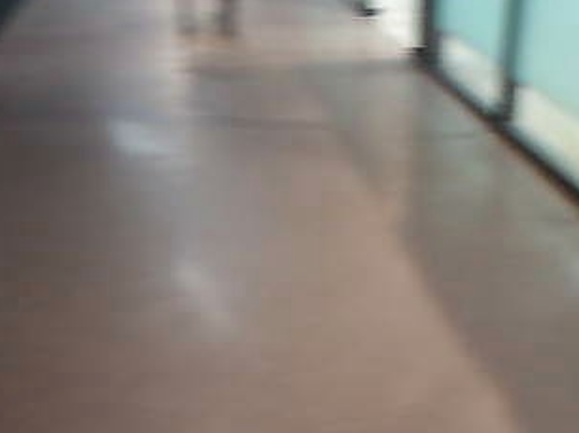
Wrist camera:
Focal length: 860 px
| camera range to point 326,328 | 77.5 in |
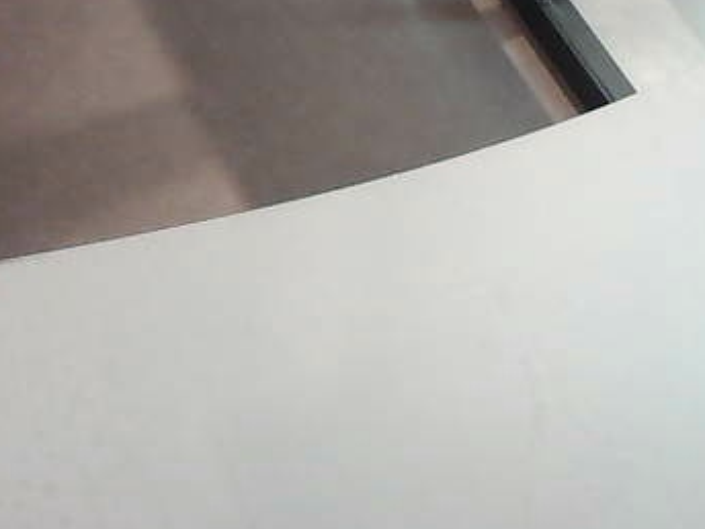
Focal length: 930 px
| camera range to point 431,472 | 13.3 in |
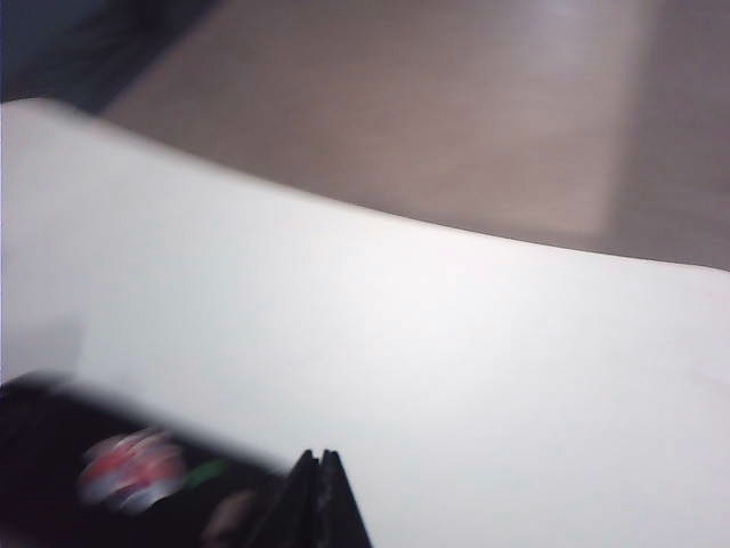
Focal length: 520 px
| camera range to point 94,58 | 59.1 in |
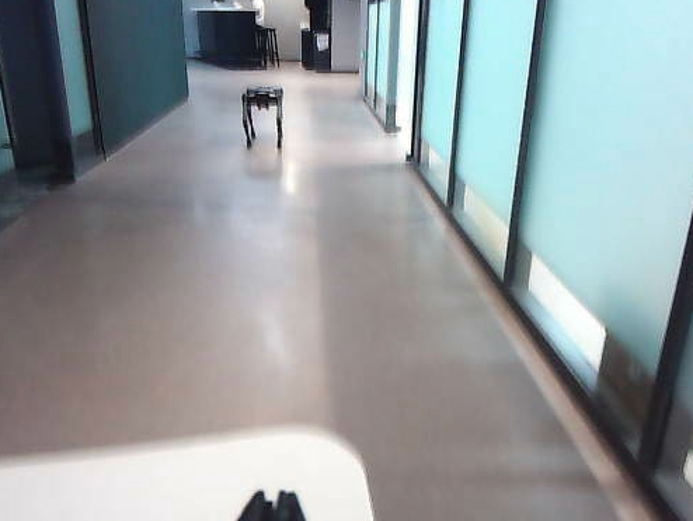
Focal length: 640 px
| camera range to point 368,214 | 125.6 in |
